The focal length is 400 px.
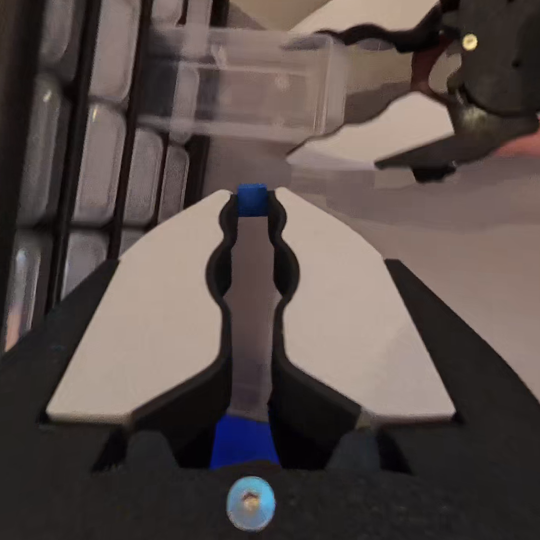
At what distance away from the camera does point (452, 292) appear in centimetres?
30.7

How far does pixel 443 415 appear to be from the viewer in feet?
0.219

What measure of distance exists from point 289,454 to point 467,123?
27.0cm

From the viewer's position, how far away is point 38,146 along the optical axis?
14.2 centimetres

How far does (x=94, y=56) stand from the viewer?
0.174m

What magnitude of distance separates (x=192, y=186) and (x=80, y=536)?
282mm

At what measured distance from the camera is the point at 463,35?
0.178 metres

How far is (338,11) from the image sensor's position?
0.676 feet

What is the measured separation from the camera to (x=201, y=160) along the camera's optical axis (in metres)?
0.308

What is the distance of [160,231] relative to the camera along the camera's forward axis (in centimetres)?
10.4

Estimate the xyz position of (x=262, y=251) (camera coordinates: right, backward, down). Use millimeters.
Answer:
(-7, -326, -19)

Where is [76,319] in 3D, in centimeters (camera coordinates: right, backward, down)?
(-3.8, -8.0, 0.9)

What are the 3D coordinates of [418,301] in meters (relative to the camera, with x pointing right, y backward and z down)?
(0.031, -0.086, 0.006)

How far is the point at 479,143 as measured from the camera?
0.604ft

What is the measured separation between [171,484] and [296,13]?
0.343 meters
